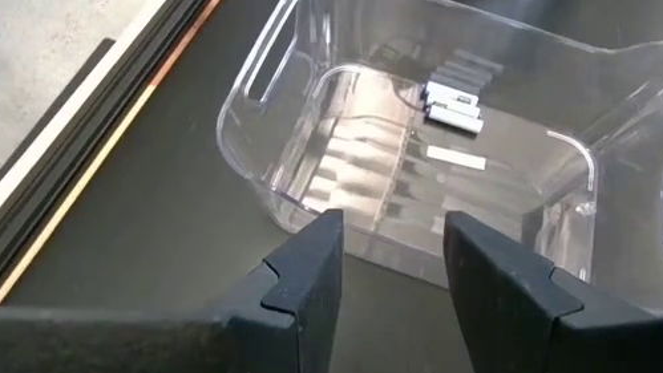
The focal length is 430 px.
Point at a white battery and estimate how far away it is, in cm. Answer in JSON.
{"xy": [468, 122], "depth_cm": 33.2}
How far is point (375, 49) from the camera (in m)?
0.340
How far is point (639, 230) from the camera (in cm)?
26.5
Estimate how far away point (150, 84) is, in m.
0.331
